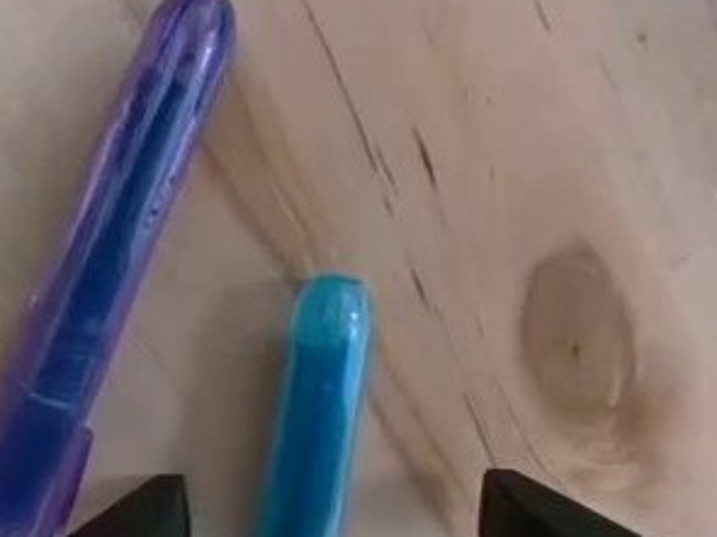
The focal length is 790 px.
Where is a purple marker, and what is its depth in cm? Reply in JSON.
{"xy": [78, 307], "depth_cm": 9.6}
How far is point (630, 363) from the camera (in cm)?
11.2
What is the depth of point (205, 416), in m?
0.109
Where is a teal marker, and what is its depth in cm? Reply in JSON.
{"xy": [292, 513], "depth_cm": 10.6}
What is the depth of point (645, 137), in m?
0.105
